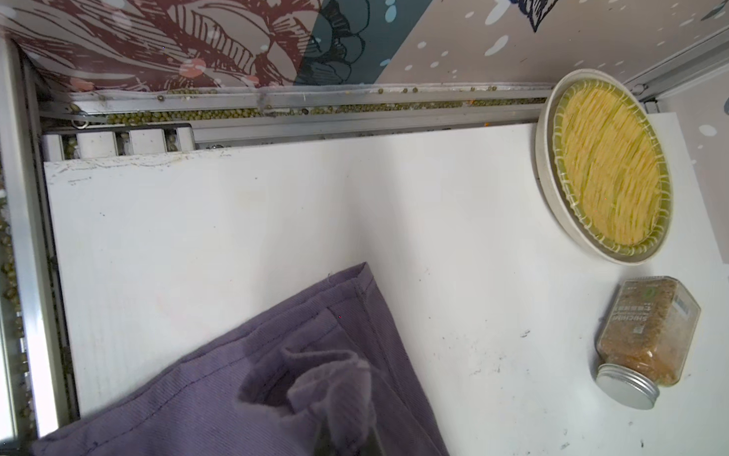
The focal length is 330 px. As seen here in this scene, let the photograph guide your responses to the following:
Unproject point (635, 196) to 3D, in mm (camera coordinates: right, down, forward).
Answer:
(299, -32, 391)

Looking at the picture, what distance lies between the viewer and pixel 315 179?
25.3 centimetres

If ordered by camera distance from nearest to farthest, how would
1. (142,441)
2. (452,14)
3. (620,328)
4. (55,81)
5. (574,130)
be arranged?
(142,441) → (55,81) → (452,14) → (620,328) → (574,130)

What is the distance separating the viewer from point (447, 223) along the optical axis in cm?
29.7

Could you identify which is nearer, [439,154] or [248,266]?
[248,266]

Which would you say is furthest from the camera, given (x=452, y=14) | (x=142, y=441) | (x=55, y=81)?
(x=452, y=14)

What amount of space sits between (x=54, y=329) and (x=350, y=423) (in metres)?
0.192

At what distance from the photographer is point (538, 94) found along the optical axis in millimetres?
454

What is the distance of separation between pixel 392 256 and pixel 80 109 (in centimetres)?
25.7

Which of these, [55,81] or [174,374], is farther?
[55,81]

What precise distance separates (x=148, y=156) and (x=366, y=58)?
197mm

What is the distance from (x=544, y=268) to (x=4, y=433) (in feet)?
1.325

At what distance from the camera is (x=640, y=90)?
0.534 metres

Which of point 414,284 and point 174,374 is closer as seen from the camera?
point 174,374

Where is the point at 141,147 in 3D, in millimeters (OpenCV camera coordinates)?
(-155, -52, 222)

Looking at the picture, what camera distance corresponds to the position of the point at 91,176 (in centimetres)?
19.2

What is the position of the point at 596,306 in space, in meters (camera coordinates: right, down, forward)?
(0.236, 0.076, 0.357)

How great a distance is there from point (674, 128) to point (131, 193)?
0.647m

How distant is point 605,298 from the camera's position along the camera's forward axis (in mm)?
365

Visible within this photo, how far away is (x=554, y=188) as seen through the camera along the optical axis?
0.322 metres

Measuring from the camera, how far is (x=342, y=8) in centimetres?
24.2

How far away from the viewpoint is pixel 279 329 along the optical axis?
21.6 centimetres

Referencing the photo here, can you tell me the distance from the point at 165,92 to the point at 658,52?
595 mm
